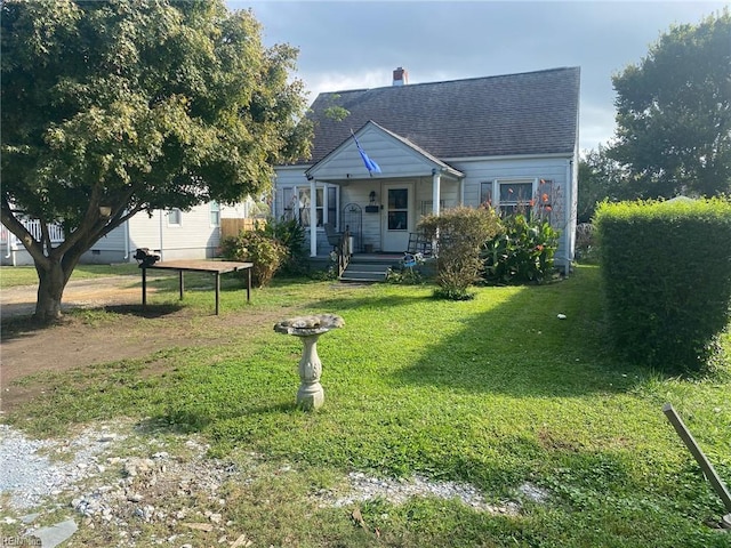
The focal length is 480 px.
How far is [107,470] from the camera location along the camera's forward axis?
337 cm

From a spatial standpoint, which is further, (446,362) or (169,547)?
(446,362)

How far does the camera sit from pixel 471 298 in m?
10.2

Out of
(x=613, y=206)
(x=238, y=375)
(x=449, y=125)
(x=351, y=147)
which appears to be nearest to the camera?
(x=238, y=375)

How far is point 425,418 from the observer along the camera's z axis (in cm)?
413

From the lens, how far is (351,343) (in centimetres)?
674

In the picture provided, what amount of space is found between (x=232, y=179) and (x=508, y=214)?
386 inches

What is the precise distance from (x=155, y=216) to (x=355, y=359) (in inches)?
692

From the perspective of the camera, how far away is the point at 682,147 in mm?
25938

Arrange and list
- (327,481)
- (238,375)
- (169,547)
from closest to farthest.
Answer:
(169,547) → (327,481) → (238,375)

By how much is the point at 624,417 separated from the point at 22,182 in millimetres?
7806

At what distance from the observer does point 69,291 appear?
12.1m

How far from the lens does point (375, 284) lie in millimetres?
12789

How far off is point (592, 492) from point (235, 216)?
27.7m

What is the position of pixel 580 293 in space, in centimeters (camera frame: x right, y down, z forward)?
(480, 45, 1079)

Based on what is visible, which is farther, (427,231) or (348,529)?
(427,231)

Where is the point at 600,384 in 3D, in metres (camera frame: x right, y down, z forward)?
(2.45, 1.15, 5.05)

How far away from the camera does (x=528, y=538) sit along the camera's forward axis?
2617mm

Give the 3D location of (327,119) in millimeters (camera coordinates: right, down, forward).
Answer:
(-1522, -6157, 19266)

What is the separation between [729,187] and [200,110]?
93.5 ft

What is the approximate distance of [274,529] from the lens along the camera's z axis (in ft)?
8.80

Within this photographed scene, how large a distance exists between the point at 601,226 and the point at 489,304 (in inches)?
151

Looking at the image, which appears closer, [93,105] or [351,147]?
[93,105]
